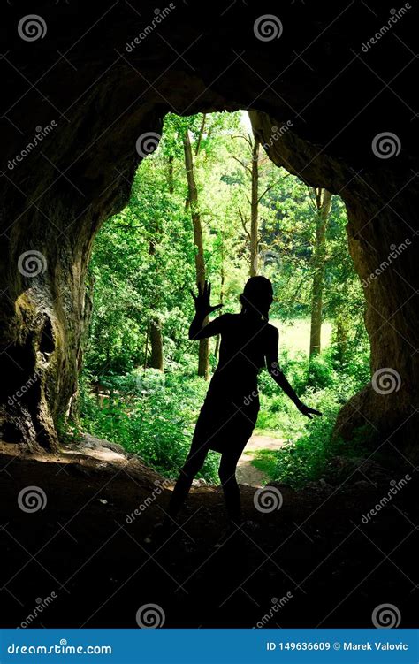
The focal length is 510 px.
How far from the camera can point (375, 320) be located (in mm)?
10258

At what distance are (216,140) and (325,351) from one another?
1134 cm

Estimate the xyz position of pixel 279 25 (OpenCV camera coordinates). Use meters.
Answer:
(0.81, -3.55, 5.84)

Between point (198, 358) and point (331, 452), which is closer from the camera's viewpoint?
point (331, 452)

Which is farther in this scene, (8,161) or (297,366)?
(297,366)

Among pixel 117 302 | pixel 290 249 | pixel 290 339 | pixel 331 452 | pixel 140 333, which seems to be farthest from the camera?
pixel 290 339

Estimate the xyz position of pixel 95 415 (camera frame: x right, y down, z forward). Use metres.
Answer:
(-2.73, 1.98, 12.05)

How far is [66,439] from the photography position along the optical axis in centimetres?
888

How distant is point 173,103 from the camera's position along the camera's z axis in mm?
10031

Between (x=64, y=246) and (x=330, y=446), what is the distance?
667 cm

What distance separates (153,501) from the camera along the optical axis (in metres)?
6.32

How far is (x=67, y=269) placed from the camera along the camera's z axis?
33.6 ft

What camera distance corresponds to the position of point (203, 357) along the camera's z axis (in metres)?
22.4

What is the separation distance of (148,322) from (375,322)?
1207 centimetres

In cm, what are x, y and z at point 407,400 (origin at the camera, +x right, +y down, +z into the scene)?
(334, 116, 849)

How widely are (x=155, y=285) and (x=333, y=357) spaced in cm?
919

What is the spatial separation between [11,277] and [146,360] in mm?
15268

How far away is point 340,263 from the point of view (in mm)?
16266

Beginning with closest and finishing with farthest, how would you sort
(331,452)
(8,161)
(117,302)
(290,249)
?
1. (8,161)
2. (331,452)
3. (117,302)
4. (290,249)

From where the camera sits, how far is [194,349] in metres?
26.6

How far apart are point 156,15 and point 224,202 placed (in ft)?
69.6

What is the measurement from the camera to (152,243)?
69.3 feet

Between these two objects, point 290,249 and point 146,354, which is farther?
point 290,249
